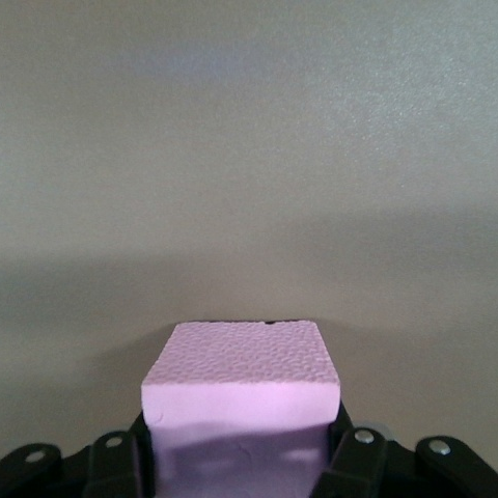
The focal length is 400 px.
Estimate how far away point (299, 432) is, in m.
0.118
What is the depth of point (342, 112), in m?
0.168
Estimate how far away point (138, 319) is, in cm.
17.4
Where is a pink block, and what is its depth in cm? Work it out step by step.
Location: (243, 394)
Edge pixels: (143, 409), (337, 409)
Size in pixels = 337 - 143 = 194 px
Physical size ≈ 5.6 cm
Distance from the camera = focal length · physical size / size in pixels = 400 · 5.6 / 194 = 11.5 cm
